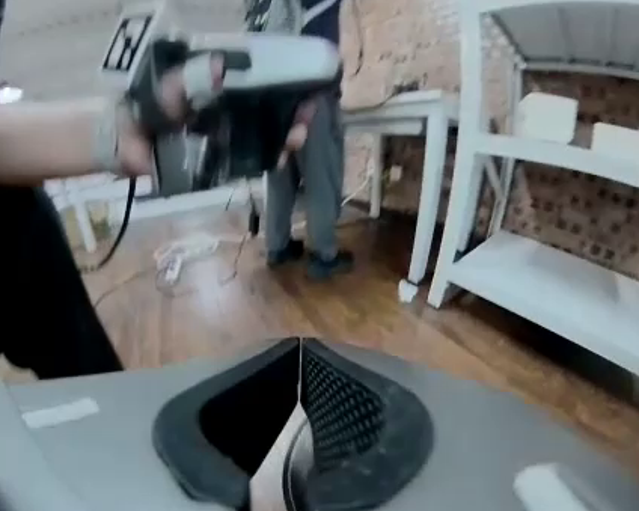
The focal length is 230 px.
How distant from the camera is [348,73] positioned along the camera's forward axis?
1529 millimetres

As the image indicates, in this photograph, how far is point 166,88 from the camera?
0.112 metres

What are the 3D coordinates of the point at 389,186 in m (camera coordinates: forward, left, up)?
(1.565, -0.513, 0.495)

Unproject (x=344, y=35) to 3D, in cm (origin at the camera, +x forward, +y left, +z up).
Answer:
(139.7, -24.0, 183.0)

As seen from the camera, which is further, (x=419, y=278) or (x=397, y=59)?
(x=397, y=59)

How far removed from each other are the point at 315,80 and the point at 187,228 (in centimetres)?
178.5

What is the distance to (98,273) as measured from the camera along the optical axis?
98.6 cm

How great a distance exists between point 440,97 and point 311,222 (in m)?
0.667

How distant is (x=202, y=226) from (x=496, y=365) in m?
1.848

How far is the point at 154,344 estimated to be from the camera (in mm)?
645

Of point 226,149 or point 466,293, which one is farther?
point 466,293

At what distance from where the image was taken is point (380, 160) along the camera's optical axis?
5.018ft

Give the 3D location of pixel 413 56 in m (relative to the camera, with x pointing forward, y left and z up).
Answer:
(1.052, -0.612, 1.215)

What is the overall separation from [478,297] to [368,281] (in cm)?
46.6

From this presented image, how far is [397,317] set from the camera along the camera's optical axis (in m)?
0.784

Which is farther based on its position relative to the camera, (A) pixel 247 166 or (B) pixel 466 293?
(B) pixel 466 293

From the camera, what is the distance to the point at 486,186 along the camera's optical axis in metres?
1.019

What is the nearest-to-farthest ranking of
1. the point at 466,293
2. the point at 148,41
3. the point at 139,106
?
the point at 148,41
the point at 139,106
the point at 466,293

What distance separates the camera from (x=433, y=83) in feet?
3.396

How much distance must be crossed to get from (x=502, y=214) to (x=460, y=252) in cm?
30.8

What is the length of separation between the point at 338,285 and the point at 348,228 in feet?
2.198

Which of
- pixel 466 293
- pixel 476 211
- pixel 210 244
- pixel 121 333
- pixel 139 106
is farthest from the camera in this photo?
pixel 210 244

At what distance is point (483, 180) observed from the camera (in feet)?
3.344
